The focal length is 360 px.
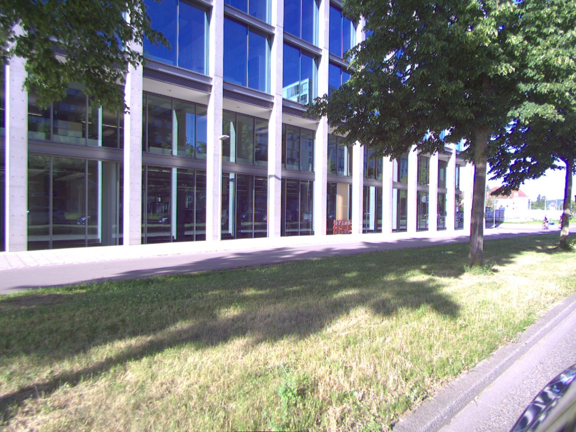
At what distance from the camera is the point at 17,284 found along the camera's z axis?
266 inches

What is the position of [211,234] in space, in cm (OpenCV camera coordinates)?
(-351, 83, 1608)

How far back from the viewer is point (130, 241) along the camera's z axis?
13.4m

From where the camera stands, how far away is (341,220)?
984 inches

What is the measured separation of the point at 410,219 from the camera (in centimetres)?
2930

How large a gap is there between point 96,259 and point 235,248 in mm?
4702

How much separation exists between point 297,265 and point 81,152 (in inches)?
395

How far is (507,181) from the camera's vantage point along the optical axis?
1748cm

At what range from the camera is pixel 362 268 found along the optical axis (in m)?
9.37

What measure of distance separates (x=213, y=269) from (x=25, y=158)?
7553mm

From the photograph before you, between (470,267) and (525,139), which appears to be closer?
(470,267)

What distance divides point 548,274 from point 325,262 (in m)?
5.13

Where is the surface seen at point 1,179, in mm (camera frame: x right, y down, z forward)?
(-10246, -1273, 12170)

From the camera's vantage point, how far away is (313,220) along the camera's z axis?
23.7 meters

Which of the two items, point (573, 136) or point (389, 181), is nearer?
point (573, 136)

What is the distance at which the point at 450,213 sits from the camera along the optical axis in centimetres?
3448

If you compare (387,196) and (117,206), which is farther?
(387,196)

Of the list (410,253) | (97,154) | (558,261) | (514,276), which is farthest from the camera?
(97,154)

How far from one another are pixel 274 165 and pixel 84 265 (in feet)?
37.2

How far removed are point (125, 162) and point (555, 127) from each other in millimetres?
16631

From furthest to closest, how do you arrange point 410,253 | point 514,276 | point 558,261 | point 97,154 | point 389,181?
point 389,181, point 97,154, point 410,253, point 558,261, point 514,276

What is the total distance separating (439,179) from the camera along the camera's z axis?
119ft

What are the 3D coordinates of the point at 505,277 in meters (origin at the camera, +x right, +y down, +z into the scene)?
(4.79, 1.31, 8.23)
